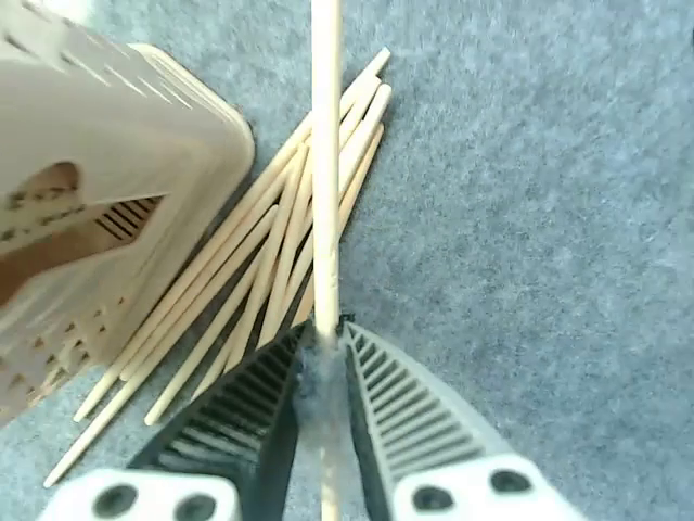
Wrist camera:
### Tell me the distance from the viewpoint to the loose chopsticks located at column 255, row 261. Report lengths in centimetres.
About 21.6 cm from the camera.

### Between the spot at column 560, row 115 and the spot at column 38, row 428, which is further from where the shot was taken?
I'd go with the spot at column 38, row 428.

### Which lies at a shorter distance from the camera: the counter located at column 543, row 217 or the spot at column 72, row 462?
The counter located at column 543, row 217.

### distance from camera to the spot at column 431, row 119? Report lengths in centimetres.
Estimated at 19.4 cm.

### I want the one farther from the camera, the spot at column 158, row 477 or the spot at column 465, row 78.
Probably the spot at column 465, row 78.

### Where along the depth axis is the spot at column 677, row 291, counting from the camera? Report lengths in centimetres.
I'd estimate 19.6 cm.

